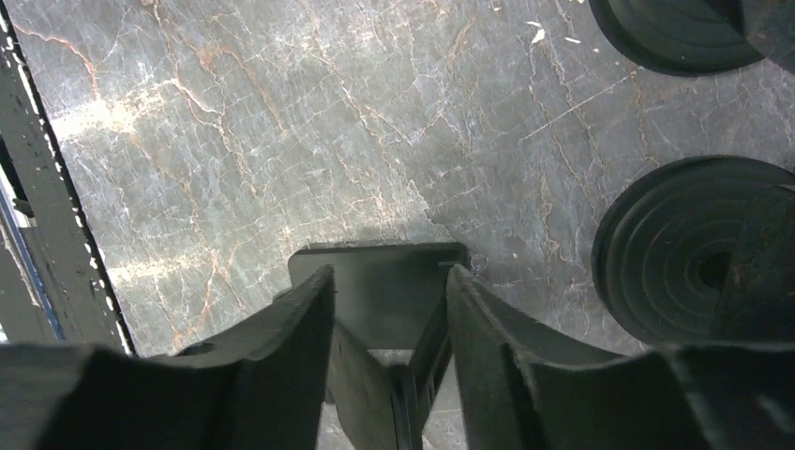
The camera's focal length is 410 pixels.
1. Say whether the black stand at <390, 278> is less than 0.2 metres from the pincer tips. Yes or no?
Yes
